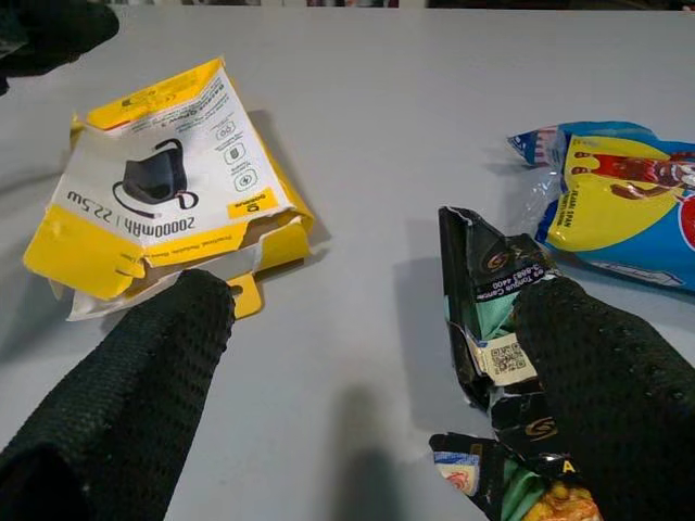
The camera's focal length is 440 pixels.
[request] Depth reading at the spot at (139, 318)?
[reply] 7.5 centimeters
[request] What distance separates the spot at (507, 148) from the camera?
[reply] 29.2 centimeters
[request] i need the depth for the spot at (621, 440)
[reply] 6.7 centimeters
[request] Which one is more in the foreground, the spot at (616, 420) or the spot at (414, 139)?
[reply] The spot at (616, 420)
